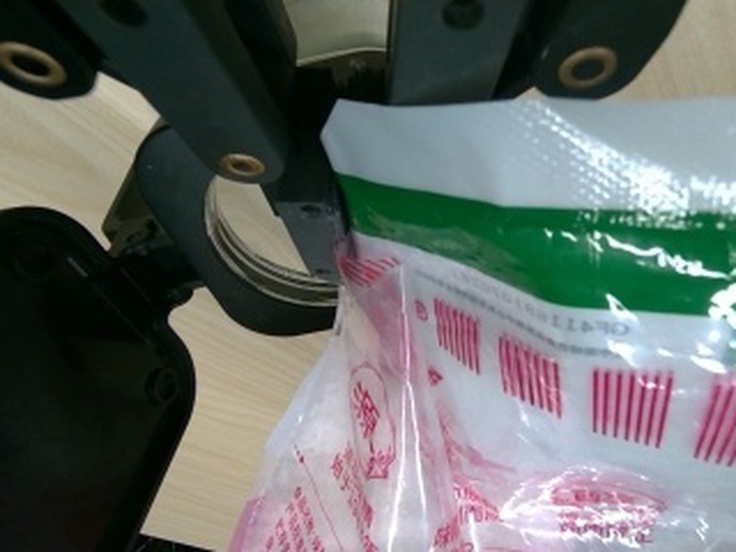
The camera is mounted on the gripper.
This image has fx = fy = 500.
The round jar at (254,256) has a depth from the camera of 146 mm.
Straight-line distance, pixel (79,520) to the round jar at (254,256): 74 mm.
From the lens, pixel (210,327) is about 278 mm away.
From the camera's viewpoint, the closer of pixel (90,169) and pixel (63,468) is pixel (63,468).
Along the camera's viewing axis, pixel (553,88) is 59 mm out.
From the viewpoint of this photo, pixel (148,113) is 193 mm away.
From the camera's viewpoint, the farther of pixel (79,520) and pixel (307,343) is pixel (307,343).
